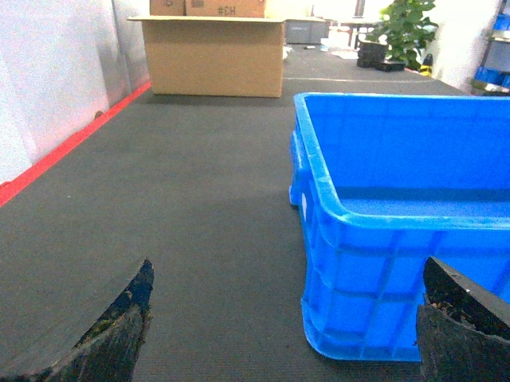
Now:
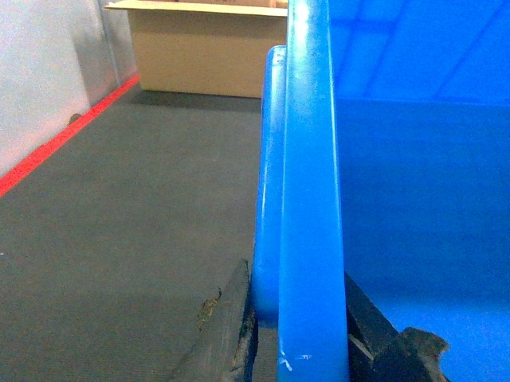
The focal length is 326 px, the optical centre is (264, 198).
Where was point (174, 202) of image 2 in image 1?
[201, 162]
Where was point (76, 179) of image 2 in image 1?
[114, 152]
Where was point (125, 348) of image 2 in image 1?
[187, 241]
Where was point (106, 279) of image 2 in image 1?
[160, 206]
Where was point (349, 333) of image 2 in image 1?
on the gripper
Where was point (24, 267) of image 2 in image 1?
[91, 202]
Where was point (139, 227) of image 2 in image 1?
[177, 177]
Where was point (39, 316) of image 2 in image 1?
[114, 227]
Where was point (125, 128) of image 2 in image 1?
[146, 119]
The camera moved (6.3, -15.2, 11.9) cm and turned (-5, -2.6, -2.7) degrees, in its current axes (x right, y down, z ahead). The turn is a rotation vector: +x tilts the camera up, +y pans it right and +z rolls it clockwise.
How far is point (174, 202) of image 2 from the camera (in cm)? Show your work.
In image 1: (201, 162)
Lens distortion: small
With the camera's turn undone = (201, 162) rotated by (5, 2.6, 2.7) degrees = (218, 131)
Disparity in y = 131 − 202 = -71 px
Pixels from centre = 131 − 198 = -67 px
Depth = (focal length × move down − pixels from centre × move ahead) ÷ disparity = (326 × (-15.2) − (-67) × 11.9) ÷ (-71) = (-4955.2 − (-797.3)) ÷ (-71) = -4157.9 ÷ (-71) = 58.6 cm
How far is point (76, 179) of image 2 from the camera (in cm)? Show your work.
In image 1: (114, 152)
Lens distortion: small
With the camera's turn undone = (114, 152) rotated by (5, 2.6, 2.7) degrees = (132, 117)
Disparity in y = 117 − 179 = -62 px
Pixels from centre = 117 − 198 = -81 px
Depth = (focal length × move down − pixels from centre × move ahead) ÷ disparity = (326 × (-15.2) − (-81) × 11.9) ÷ (-62) = (-4955.2 − (-963.9)) ÷ (-62) = -3991.3 ÷ (-62) = 64.4 cm
